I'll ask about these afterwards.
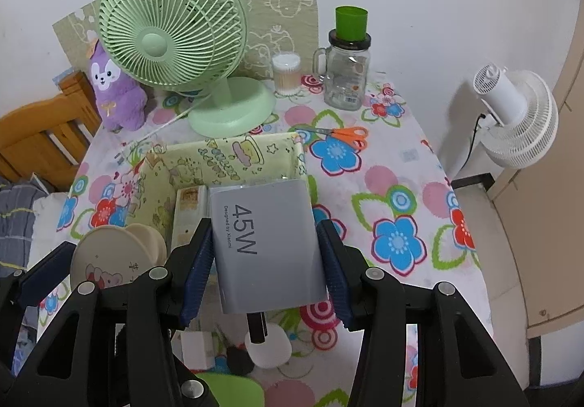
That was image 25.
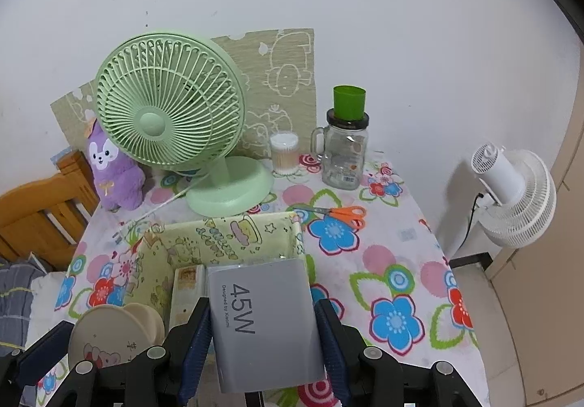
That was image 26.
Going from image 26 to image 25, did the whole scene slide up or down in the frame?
Up
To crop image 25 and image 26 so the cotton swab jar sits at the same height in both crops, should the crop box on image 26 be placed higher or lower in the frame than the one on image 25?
Lower
